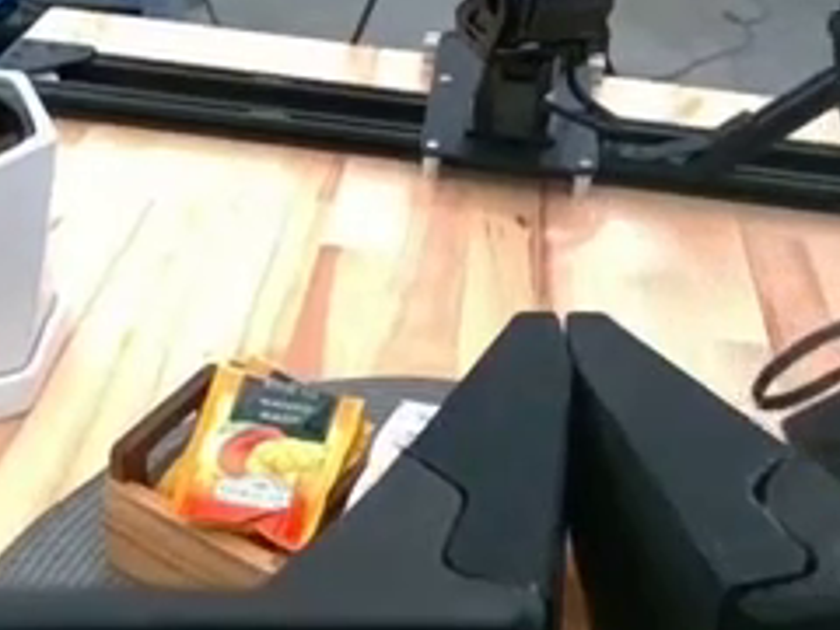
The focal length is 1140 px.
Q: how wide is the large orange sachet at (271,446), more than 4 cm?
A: Yes.
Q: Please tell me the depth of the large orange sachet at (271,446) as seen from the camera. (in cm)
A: 47.3 cm.
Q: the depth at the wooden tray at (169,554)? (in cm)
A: 46.0 cm.
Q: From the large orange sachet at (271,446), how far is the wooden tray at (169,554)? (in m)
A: 0.059 m.
